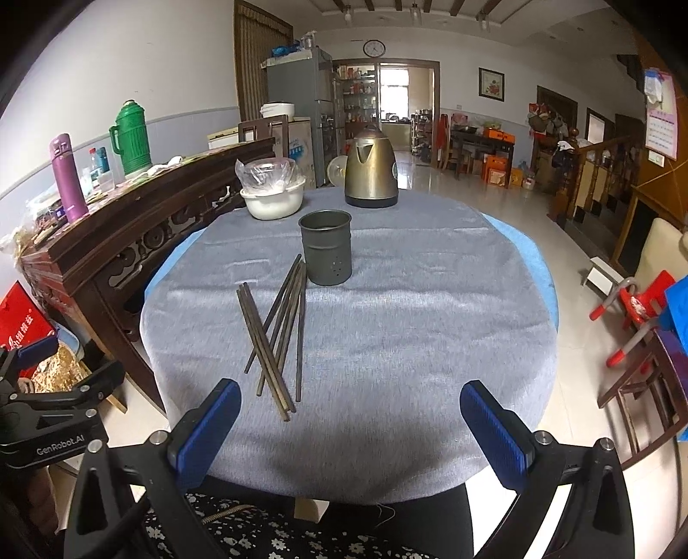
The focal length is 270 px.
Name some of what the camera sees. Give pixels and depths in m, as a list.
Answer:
- dark metal utensil cup [326,247]: 0.375 m
- white bowl [272,200]: 0.606 m
- tabletop [430,343]: 0.317 m
- brass-coloured kettle [372,172]: 0.628 m
- chopsticks [278,330]: 0.348 m

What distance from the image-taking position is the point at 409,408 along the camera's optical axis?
25.2 cm

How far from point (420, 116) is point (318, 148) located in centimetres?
260.0

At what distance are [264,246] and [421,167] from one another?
4148mm

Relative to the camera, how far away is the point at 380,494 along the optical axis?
192mm

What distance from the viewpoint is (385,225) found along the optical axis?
1.936 feet

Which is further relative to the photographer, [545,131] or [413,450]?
[545,131]

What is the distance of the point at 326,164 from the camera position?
2.830 meters

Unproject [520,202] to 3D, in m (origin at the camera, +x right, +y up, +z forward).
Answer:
(2.187, 1.273, 2.672)

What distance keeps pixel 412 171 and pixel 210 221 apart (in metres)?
3.602

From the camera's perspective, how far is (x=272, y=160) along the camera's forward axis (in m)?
0.592

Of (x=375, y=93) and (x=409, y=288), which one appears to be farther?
(x=375, y=93)

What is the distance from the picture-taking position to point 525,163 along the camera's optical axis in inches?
135.64

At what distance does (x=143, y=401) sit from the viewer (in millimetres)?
800

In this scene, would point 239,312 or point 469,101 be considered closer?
point 239,312

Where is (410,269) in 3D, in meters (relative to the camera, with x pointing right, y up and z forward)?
(0.108, 0.058, 0.447)

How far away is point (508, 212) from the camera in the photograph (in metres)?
2.331

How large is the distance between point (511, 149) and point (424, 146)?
67.89 inches
